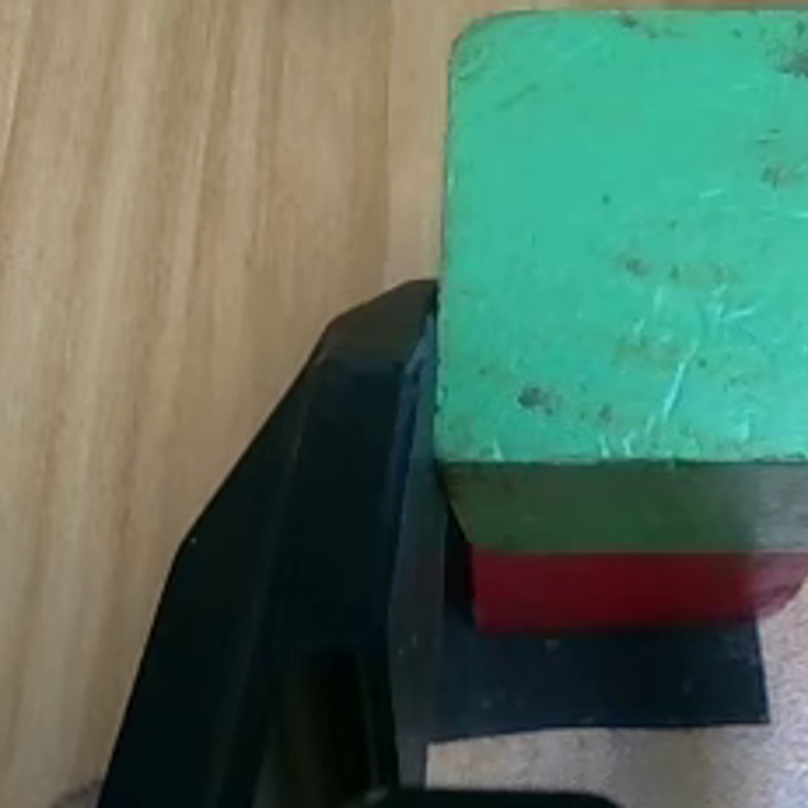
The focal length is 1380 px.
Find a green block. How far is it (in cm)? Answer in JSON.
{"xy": [694, 313], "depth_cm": 10.7}
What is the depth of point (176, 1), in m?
0.220
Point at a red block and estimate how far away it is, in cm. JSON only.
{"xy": [522, 592], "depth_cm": 14.9}
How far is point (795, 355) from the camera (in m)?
0.106
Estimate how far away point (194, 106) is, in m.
0.210
